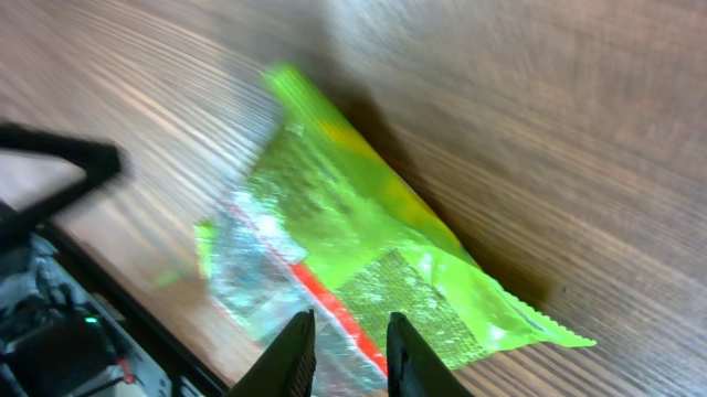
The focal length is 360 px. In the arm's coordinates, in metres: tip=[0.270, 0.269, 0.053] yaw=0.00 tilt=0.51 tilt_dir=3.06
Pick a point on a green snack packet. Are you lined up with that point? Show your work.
Green snack packet: at (381, 263)
Going straight down, the gripper lands at: (412, 249)
Error right in the picture ≈ -0.011 m
Error up in the picture ≈ -0.008 m
Picture right, in the arm's axes = (cos(yaw), sin(yaw)) = (cos(0.00), sin(0.00)) = (1.000, 0.000)
Picture up, in the arm's axes = (-sin(yaw), cos(yaw)) = (0.000, 1.000)
Move = error right × picture right + error up × picture up = -0.011 × (1.000, 0.000) + (-0.008) × (0.000, 1.000) = (-0.011, -0.008) m
Target = tip + move = (0.270, 0.269) + (-0.011, -0.008) = (0.259, 0.261) m
Length of the move = √((-0.011)² + (-0.008)²) = 0.014 m
Lined up (within 0.02 m)? 0.014 < 0.02, so yes
